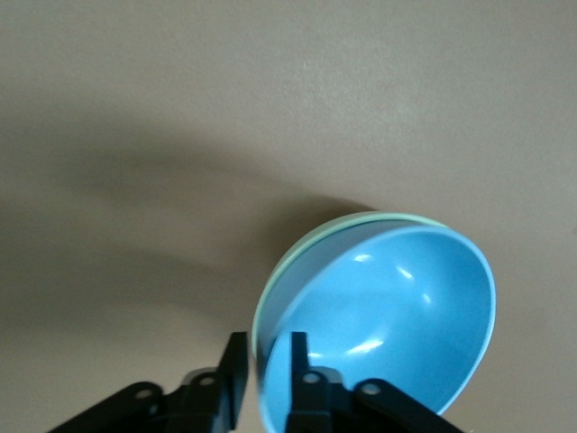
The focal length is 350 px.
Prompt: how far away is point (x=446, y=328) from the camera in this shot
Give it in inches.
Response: 8.2 in

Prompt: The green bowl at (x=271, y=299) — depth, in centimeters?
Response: 17.0 cm

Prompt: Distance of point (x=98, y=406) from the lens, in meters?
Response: 0.104 m

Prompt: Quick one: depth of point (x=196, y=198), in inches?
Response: 8.2 in

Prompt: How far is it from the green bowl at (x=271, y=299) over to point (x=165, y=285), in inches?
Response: 3.5 in

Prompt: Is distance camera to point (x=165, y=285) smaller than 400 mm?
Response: Yep

